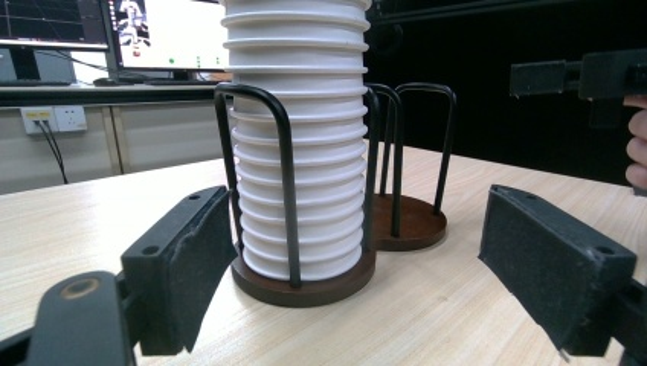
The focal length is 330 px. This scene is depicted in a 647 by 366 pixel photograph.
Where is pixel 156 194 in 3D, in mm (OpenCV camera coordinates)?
(-199, 13, 391)

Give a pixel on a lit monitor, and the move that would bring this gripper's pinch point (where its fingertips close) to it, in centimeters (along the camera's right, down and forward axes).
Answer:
[164, 34], offset (-78.9, -73.5, 149.0)

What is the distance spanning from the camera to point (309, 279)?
0.210m

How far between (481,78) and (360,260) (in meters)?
1.182

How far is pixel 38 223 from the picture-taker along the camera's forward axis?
1.009 ft

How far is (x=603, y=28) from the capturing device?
2.901 ft

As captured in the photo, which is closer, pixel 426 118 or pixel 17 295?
pixel 17 295

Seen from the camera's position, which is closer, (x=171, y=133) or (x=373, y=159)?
(x=373, y=159)

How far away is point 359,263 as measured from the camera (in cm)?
23.2

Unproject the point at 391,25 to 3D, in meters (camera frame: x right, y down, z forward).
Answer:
(0.303, -0.713, 1.484)

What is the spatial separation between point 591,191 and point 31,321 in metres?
0.563

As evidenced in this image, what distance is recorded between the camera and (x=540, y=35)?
1002 mm

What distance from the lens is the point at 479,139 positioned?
1.258m

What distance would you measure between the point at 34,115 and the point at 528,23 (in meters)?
1.646

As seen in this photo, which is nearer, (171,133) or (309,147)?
(309,147)

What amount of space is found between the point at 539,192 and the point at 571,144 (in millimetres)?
787

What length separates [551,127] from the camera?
3.425 feet

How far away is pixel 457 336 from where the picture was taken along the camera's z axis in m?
0.183
